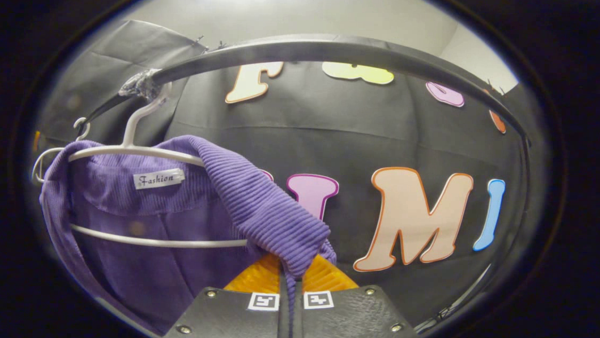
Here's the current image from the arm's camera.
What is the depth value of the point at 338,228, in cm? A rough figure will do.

38 cm

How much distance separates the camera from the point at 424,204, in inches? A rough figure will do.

13 in

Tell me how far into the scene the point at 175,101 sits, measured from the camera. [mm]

517 mm

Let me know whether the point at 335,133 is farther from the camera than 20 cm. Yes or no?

yes

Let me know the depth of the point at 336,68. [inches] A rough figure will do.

19 in

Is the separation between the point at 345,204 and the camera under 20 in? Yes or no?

yes

